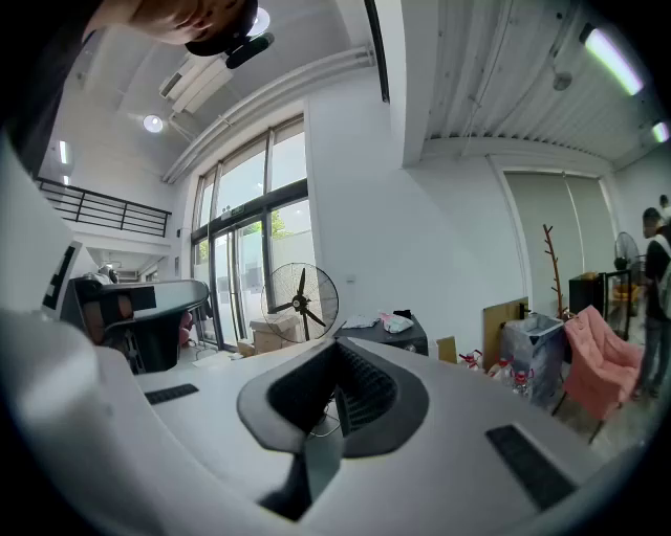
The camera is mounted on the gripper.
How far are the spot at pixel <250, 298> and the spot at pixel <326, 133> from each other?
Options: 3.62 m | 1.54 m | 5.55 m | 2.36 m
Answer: 3.62 m
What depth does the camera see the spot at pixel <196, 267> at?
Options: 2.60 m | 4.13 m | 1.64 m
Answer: 4.13 m
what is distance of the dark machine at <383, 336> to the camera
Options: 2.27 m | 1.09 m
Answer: 1.09 m
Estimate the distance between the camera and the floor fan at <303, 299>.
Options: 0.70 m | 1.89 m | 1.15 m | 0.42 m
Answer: 1.89 m
